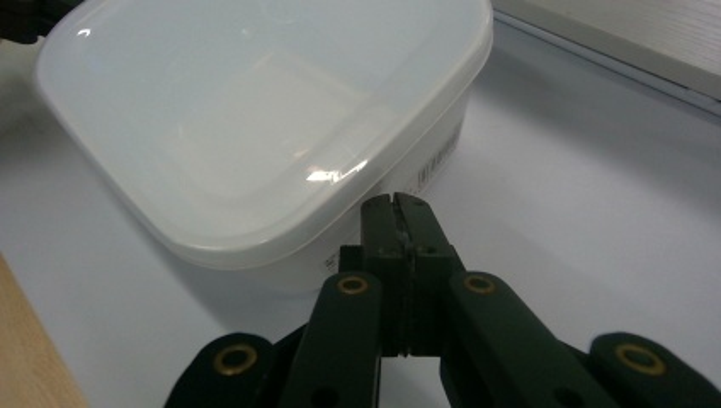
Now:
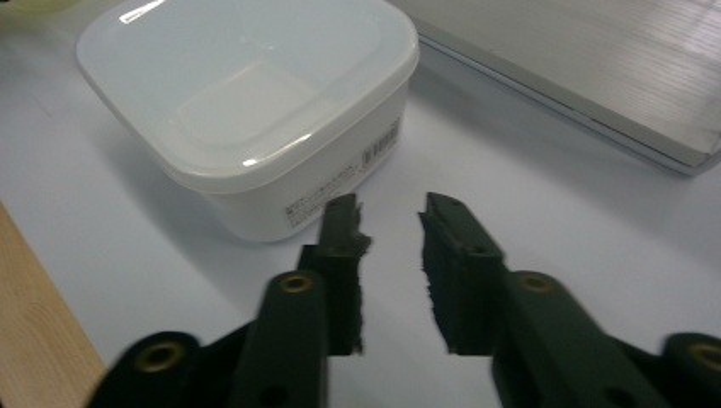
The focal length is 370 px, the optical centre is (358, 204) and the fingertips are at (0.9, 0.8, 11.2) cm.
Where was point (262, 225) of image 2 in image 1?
[302, 276]
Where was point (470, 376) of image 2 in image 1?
out of view
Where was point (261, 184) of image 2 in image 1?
[296, 249]
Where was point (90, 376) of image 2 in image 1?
out of view
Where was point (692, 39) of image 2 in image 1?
out of view
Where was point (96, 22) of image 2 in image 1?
[56, 38]
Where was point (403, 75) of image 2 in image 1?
[476, 66]
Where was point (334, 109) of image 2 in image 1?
[391, 123]
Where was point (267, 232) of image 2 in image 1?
[308, 281]
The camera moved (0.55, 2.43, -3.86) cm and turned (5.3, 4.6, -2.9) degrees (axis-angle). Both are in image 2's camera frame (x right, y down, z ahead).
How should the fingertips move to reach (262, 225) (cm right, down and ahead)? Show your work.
Same point in image 1: (302, 276)
Lens distortion: small
Corrected for the turn = (302, 276) rotated by (-5.3, -4.6, 2.9) degrees = (265, 310)
Disparity in y = 310 - 225 = 85 px
Pixels from centre = 310 - 204 = 106 px
Depth = (focal length · move down - pixels from centre · move ahead) / disparity = (370 · 2.43 - 106 · (-3.86)) / 85 = (899.1 - (-409.16)) / 85 = 1308.26 / 85 = 15.4 cm
Right of the camera = (x - centre x) · depth / focal length = (262 - 358) · 15.4 / 370 = -4.0 cm
Down from the camera = (y - centre y) · depth / focal length = (225 - 204) · 15.4 / 370 = 0.9 cm
From the fingertips = (right, down, depth) - fingertips = (-4.0, 0.9, 15.4) - (0.9, 0.8, 11.2) = (-4.9, 0.1, 4.2) cm
Between the fingers? no
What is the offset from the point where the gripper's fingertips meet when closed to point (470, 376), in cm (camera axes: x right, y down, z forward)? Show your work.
Same point in image 1: out of view, so can't triangulate
Estimated depth ≈ 14.1 cm
Right of the camera = (x - centre x) · depth / focal length = (470 - 358) · 14.1 / 370 = 4.3 cm
Down from the camera = (y - centre y) · depth / focal length = (376 - 204) · 14.1 / 370 = 6.6 cm
From the fingertips = (right, down, depth) - fingertips = (4.3, 6.6, 14.1) - (0.9, 0.8, 11.2) = (3.4, 5.8, 2.9) cm
Between the fingers? no
